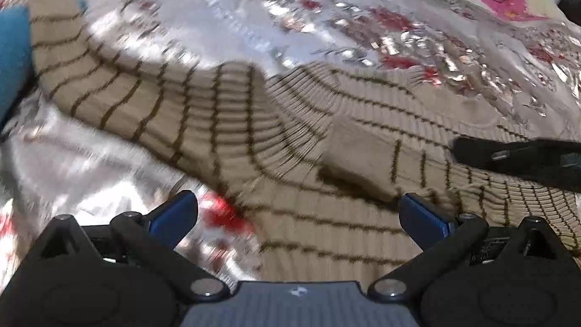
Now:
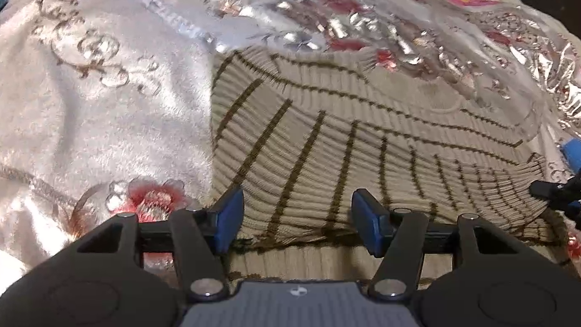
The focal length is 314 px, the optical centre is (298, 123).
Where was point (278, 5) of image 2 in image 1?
[337, 22]
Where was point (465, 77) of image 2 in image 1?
[505, 94]
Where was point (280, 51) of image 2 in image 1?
[340, 67]
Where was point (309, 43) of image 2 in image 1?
[364, 60]
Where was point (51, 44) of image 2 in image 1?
[137, 52]
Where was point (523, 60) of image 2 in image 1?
[564, 78]
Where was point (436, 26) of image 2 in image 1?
[482, 42]
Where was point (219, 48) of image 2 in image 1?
[287, 62]
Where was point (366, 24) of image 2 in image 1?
[416, 41]
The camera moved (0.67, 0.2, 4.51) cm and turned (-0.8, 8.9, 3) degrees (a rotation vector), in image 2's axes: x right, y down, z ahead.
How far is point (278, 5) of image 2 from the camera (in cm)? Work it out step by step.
In image 1: (337, 22)
Lens distortion: too large to triangulate
Estimated depth ≈ 38.7 cm
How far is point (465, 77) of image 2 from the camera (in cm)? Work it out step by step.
In image 1: (505, 94)
Lens distortion: too large to triangulate
Estimated depth ≈ 43.5 cm
